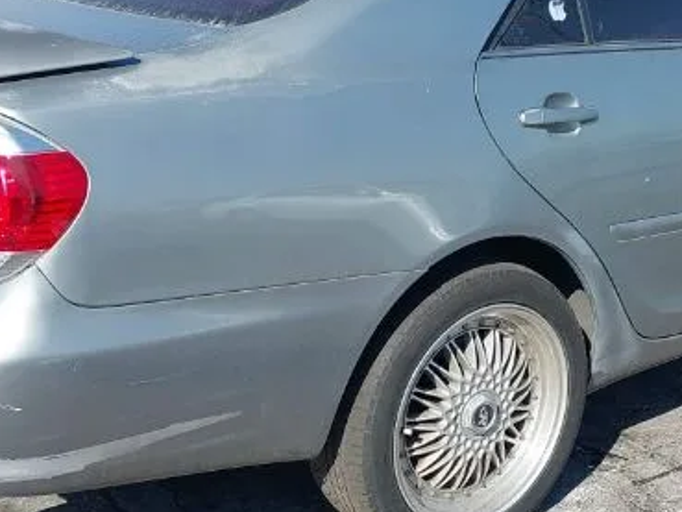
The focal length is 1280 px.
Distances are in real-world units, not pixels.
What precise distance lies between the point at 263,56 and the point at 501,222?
67 centimetres

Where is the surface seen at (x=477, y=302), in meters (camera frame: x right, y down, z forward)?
(0.32, 0.11, 2.96)

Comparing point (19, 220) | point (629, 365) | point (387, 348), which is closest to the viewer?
point (19, 220)

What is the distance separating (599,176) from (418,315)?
60 cm

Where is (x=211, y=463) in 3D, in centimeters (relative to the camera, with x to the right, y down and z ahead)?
(-27, 43, 271)

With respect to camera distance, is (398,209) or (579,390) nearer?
(398,209)

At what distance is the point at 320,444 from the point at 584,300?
845mm

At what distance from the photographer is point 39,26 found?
9.61 feet

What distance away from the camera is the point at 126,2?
10.1 feet

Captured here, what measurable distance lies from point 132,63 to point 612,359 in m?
1.51

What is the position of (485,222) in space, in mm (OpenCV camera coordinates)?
(326, -75, 2873)

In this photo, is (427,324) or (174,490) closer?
(427,324)

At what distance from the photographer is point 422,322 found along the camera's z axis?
2.87 metres

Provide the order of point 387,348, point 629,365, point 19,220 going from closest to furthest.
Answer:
point 19,220 < point 387,348 < point 629,365

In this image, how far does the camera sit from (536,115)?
297 centimetres

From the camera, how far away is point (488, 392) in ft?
10.3

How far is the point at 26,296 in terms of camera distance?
2.42 meters

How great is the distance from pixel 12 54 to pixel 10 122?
0.51ft

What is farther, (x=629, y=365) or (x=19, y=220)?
(x=629, y=365)

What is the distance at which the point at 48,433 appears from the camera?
2481 millimetres

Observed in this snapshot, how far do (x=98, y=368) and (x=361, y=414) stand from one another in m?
0.66

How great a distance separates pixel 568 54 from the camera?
3082 mm

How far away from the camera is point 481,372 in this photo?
313 centimetres
